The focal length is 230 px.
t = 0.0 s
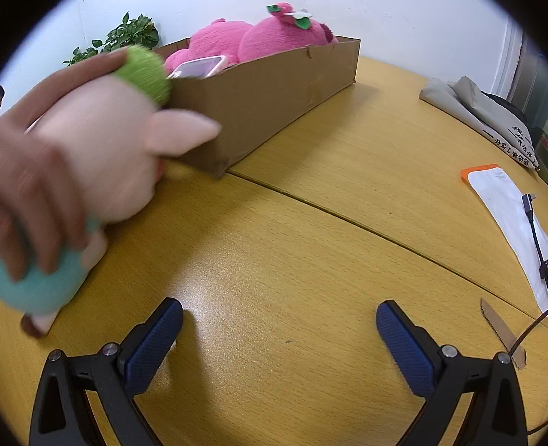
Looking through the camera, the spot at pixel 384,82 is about 390 millimeters away.
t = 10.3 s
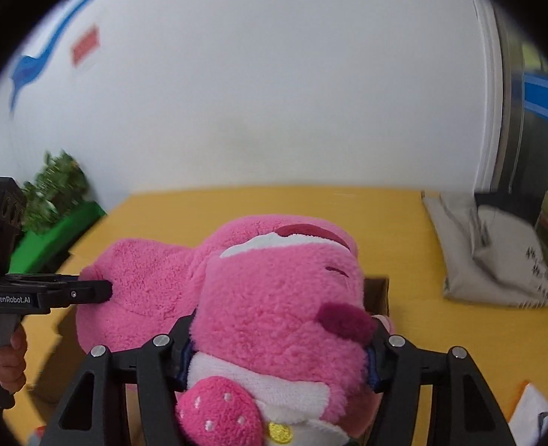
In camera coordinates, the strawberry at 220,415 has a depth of 45 millimeters.
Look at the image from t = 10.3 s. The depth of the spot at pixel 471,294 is 263 millimeters.
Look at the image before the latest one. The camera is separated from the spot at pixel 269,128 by 201 millimeters.
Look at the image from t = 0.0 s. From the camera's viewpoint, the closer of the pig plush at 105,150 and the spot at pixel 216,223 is the pig plush at 105,150.
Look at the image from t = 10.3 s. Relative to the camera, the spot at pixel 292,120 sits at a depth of 586 millimeters.
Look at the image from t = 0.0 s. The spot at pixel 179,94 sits 132 millimeters from the camera.
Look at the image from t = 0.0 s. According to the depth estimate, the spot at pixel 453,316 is 103 millimeters from the camera.
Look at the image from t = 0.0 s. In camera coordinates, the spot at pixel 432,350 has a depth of 59 millimeters.
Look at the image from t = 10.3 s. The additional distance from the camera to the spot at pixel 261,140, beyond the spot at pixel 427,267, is 289 millimeters.
